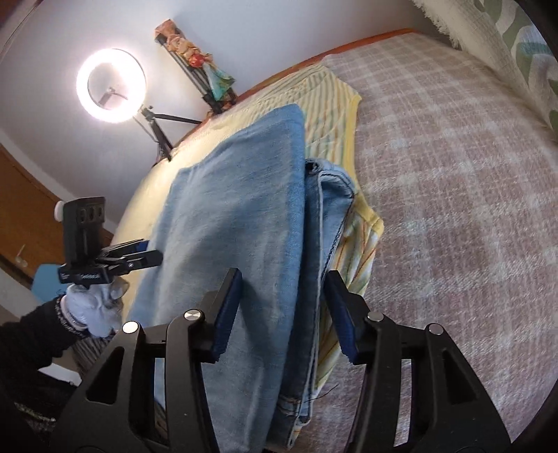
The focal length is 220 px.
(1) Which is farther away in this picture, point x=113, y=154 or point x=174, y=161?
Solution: point x=113, y=154
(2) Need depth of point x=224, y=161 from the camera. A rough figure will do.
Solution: approximately 179 mm
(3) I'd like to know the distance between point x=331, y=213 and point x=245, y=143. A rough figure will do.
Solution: approximately 93 mm
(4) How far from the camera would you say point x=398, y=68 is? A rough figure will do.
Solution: approximately 204 mm
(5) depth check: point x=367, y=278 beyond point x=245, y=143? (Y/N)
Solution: N
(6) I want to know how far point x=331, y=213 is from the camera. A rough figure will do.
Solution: approximately 125 mm
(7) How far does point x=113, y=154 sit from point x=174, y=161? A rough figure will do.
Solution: approximately 573 mm
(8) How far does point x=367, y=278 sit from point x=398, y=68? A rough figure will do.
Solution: approximately 278 mm
